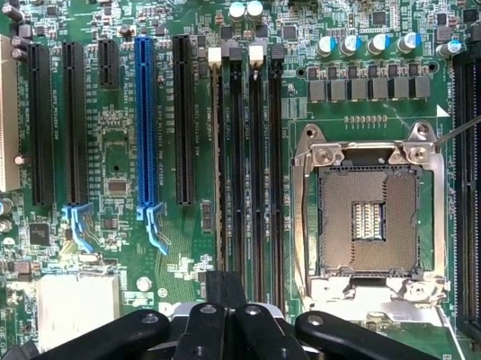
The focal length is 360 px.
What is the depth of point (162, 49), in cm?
19.7
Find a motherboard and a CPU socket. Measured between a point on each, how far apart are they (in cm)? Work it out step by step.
Motherboard: at (115, 154), depth ≈ 20.1 cm
CPU socket: at (368, 218), depth ≈ 18.6 cm
Gap across the image ≈ 14.1 cm
Depth gap = 20.1 - 18.6 = 1.5 cm
Distance = √(gap across the image² + depth gap²) = √(14.1² + 1.5²) = 14.2 cm
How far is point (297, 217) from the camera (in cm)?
19.0
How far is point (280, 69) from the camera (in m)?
0.176
